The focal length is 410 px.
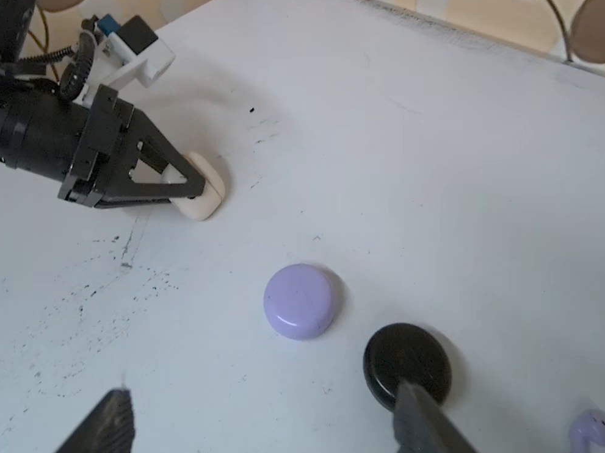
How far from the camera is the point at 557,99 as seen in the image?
1.310 ft

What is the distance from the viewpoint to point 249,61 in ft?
1.637

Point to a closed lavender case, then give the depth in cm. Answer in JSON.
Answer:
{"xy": [301, 299], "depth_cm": 28.3}

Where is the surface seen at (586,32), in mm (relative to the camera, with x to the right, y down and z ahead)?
(284, -186, 427)

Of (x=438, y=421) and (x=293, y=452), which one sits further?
(x=293, y=452)

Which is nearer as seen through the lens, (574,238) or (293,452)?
(293,452)

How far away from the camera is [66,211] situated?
1.242 ft

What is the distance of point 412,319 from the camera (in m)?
0.290

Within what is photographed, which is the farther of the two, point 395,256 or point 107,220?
point 107,220

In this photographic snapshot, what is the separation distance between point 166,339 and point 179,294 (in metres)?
0.033

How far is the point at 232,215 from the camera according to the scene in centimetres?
35.5

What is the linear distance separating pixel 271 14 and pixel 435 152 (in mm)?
336

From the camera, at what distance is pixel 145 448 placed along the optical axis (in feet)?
0.846

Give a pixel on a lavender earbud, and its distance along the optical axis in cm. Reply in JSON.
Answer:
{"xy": [588, 439], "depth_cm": 24.3}

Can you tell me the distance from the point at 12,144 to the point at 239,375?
8.14 inches

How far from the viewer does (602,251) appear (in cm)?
30.7

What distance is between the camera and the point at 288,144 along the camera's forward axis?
0.401 metres

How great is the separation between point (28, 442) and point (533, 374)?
313 millimetres

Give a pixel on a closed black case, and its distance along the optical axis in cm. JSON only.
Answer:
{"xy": [408, 360], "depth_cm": 25.7}

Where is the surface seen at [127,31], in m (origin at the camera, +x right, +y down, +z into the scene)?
(-0.141, -0.148, 0.304)
